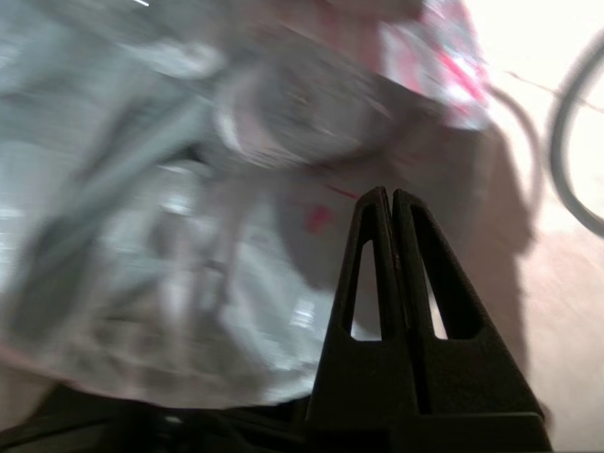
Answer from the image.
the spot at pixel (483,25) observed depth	35.2 centimetres
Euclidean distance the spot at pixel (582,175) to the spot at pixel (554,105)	8.4 centimetres
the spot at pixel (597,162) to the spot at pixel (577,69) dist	9.9 centimetres
